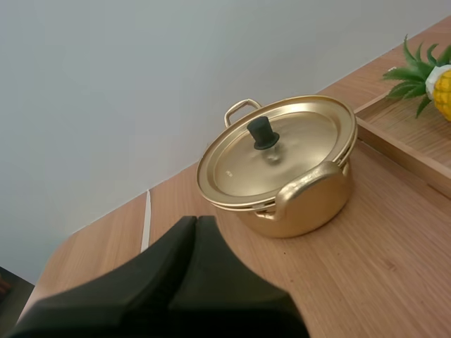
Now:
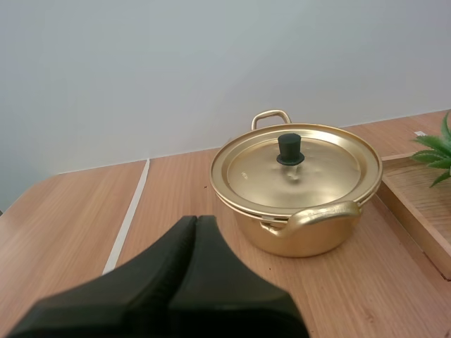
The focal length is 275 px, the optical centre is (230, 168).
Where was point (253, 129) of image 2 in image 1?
[227, 127]
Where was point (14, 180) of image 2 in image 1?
[36, 254]
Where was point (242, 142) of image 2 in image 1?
[220, 143]
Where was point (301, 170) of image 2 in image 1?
[279, 148]
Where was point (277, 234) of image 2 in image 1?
[273, 218]
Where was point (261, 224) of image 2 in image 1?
[257, 214]
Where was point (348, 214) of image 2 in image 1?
[326, 175]
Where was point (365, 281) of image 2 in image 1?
[378, 232]
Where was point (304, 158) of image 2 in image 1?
[279, 136]
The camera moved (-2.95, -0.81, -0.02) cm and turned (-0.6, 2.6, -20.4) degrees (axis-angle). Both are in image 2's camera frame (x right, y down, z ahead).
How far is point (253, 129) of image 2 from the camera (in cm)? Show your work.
Match in image 1: (227, 127)
Lens distortion: small
Without the rotation = (227, 127) rotated by (0.6, -2.6, 20.4) degrees = (230, 123)
Disparity in x = 230 − 253 = -23 px
Pixels from centre = 230 − 230 = 0 px
Depth = (focal length × move right − pixels from centre × move ahead) ÷ disparity = (275 × (-2.95) − 0 × (-0.02)) ÷ (-23) = (-811.25 − 0) ÷ (-23) = -811.25 ÷ (-23) = 35.3 cm
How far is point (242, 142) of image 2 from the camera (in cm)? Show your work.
Match in image 1: (220, 143)
Lens distortion: small
Without the rotation = (220, 143) rotated by (0.6, -2.6, 20.4) degrees = (218, 136)
Disparity in x = 218 − 242 = -24 px
Pixels from centre = 218 − 230 = -12 px
Depth = (focal length × move right − pixels from centre × move ahead) ÷ disparity = (275 × (-2.95) − (-12) × (-0.02)) ÷ (-24) = (-811.25 − 0.24) ÷ (-24) = -811.49 ÷ (-24) = 33.8 cm
